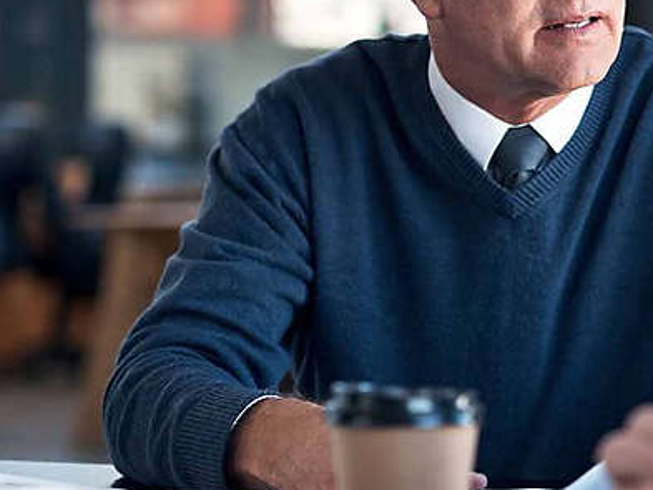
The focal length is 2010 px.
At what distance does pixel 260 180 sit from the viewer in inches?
78.3

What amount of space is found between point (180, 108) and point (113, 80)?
19.8 inches

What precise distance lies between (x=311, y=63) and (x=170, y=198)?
760 centimetres

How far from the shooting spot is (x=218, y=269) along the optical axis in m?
1.88

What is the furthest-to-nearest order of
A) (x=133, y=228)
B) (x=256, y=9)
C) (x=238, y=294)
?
1. (x=256, y=9)
2. (x=133, y=228)
3. (x=238, y=294)

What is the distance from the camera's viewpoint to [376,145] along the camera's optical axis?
6.75 feet

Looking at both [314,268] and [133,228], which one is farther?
[133,228]

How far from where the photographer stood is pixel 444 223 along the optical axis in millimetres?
2020

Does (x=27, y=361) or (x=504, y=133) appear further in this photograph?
(x=27, y=361)

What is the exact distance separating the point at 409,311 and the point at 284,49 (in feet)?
40.1

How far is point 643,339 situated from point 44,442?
5693 millimetres

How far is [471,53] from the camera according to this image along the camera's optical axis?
6.71ft

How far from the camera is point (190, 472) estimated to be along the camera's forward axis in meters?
1.60

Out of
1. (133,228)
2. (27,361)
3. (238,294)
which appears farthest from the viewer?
(27,361)

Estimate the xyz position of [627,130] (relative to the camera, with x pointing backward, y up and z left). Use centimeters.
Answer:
(-203, 12, -31)

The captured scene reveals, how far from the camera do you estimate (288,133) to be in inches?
80.6

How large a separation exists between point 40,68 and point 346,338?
12.3m

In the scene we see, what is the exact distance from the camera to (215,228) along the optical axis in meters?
1.95

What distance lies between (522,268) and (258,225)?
0.87 feet

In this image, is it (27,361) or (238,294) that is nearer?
(238,294)

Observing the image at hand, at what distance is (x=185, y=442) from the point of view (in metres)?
1.61

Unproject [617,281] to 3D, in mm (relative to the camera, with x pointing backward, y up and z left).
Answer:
(-1974, -37, -288)

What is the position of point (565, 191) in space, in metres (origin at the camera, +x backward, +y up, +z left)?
(-2.00, 0.05, -0.24)
